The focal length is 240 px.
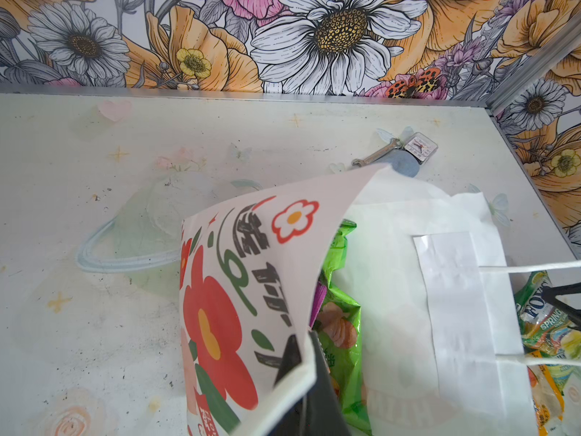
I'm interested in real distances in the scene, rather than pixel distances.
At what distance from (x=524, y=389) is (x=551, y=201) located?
0.709 metres

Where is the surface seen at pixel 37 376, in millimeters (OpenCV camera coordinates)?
(-288, 170, 302)

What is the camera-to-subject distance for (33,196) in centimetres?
37.5

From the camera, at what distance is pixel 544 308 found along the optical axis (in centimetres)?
39.5

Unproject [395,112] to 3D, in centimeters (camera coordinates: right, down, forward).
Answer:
(26.6, -25.0, 59.4)

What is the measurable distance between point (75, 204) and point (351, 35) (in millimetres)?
554

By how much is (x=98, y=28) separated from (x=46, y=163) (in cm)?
21.7

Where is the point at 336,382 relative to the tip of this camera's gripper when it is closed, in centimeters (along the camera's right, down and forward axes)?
(3.1, 6.8, 9.2)

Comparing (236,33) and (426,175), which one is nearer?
(236,33)

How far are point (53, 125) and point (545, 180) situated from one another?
3.622ft

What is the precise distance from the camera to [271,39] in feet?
1.499

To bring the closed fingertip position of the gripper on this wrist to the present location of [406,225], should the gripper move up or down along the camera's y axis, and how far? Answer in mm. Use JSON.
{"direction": "up", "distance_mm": 42}

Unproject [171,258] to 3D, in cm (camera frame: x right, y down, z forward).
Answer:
(-17.5, 5.5, 37.4)

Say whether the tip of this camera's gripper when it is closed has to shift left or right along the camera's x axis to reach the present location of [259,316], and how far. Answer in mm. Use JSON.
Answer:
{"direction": "left", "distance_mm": 18}

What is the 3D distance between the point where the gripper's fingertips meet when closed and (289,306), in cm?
1.9

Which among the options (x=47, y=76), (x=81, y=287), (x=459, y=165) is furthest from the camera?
(x=459, y=165)

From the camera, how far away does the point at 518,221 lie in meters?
0.528

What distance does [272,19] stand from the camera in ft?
1.399

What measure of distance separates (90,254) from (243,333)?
1.145ft

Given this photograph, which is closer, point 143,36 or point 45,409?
point 45,409

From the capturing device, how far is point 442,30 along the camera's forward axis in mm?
490

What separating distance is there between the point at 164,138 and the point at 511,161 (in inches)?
32.16

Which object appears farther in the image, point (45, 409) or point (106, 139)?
point (106, 139)

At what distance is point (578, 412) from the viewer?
1.283 ft

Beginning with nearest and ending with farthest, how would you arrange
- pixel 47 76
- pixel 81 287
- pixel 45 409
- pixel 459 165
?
pixel 45 409 < pixel 81 287 < pixel 47 76 < pixel 459 165

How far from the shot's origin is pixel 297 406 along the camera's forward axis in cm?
6.7

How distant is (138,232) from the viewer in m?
0.380
